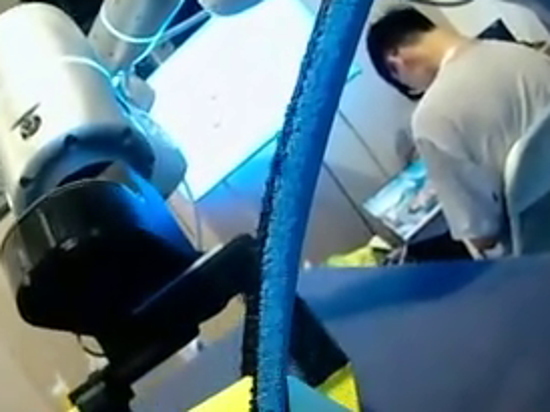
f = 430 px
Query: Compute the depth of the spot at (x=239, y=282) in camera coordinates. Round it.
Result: It's 19 centimeters away.
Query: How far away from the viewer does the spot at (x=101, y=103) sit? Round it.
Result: Maybe 23 centimeters.
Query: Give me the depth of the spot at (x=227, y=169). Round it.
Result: Maybe 204 centimeters.
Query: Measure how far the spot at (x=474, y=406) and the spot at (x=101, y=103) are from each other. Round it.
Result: It comes to 30 centimeters.
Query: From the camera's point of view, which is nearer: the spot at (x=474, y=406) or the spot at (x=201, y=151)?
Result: It's the spot at (x=474, y=406).
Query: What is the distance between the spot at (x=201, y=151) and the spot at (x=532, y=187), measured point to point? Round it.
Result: I get 157 centimeters.
